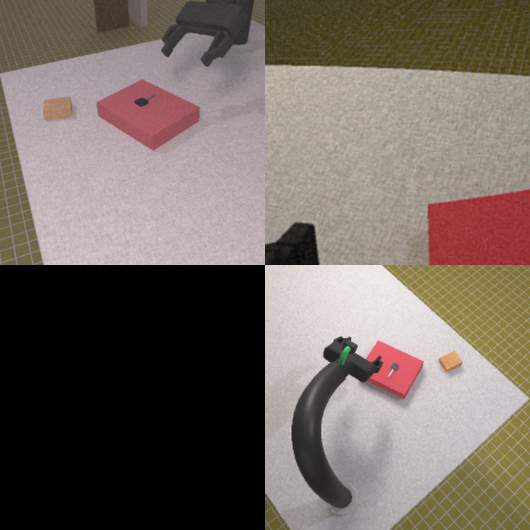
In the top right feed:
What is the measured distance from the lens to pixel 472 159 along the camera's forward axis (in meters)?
0.364

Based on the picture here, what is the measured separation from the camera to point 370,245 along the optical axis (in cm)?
31.7

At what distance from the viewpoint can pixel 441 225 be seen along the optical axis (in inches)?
10.64

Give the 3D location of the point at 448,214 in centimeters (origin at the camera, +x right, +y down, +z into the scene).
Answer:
(4.1, 6.8, 27.7)

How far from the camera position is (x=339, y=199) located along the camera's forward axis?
36.7cm

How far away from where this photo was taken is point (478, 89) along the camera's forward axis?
1.479 feet

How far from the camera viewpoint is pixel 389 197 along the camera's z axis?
35.4 cm

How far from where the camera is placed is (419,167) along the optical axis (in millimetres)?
375

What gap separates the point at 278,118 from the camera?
0.511 m

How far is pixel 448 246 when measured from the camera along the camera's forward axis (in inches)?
10.04
